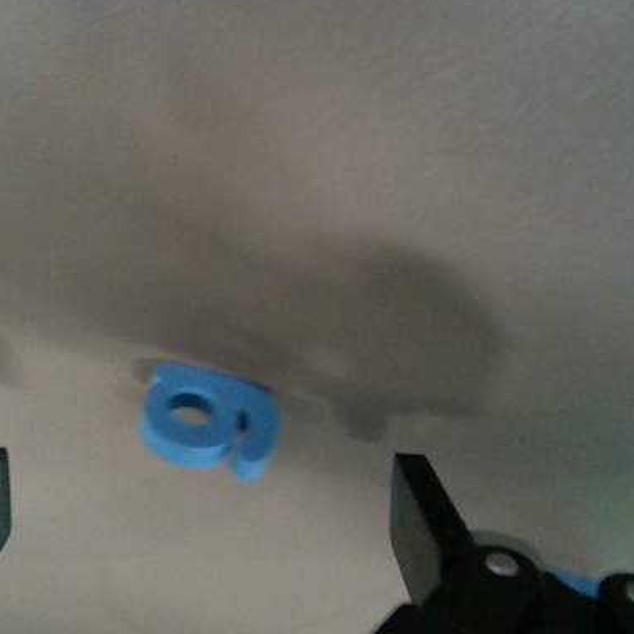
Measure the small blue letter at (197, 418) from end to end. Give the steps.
Actual size ≈ 3.2 cm
Edges: (145, 405), (274, 438)
Apparent size = sqrt((274 - 145)^2 + (438 - 405)^2) = 133 px
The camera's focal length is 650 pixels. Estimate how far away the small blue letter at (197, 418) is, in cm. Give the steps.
Depth = focal length * actual size / apparent size = 650 * 3.2 / 133 = 15.6 cm
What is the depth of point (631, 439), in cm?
15.1
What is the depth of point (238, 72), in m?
0.115
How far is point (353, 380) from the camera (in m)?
0.156
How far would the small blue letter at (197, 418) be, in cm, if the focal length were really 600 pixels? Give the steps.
Depth = focal length * actual size / apparent size = 600 * 3.2 / 133 = 14.4 cm
